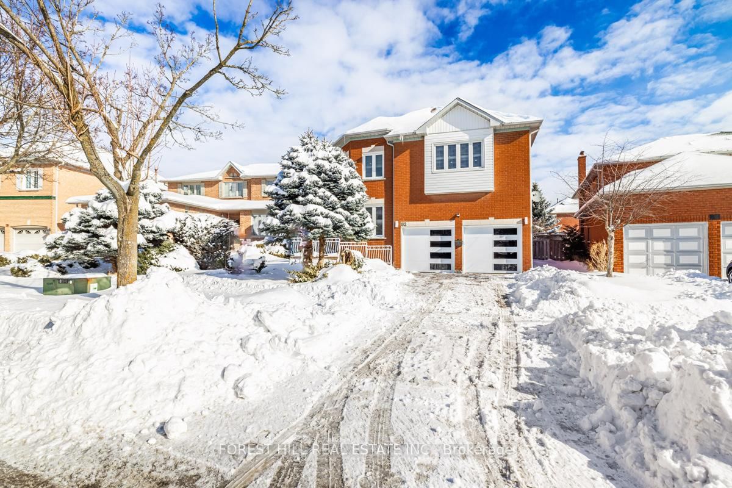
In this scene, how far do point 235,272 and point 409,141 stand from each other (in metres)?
10.7

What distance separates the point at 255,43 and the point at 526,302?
8964 millimetres

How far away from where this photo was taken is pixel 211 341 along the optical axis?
4.80 metres

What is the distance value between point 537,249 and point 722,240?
1100 centimetres

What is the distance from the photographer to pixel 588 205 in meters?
14.5

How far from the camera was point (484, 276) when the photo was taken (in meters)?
13.9

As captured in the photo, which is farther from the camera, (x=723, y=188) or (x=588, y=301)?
(x=723, y=188)

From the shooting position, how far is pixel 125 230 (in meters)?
7.34

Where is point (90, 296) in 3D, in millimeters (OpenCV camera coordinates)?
(-6706, 1285, 7977)

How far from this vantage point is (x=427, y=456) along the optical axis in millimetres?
2941

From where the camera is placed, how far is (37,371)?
407cm

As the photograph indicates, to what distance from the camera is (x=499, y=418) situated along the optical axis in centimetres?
349

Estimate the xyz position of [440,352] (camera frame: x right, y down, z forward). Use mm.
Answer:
(1209, 1762, 5301)

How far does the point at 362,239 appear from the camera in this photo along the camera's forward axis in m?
14.7

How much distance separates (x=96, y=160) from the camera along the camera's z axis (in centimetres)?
711

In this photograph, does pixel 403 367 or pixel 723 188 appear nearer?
pixel 403 367

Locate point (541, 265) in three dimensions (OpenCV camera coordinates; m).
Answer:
(9.37, 1.16, 17.50)

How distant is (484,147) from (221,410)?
1538 cm

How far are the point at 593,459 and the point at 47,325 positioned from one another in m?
7.41

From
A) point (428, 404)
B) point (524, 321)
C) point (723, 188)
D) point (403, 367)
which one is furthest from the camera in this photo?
point (723, 188)

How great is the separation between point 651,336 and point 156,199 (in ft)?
57.9

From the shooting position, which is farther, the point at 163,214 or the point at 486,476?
the point at 163,214

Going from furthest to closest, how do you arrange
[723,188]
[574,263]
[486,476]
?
[574,263] → [723,188] → [486,476]
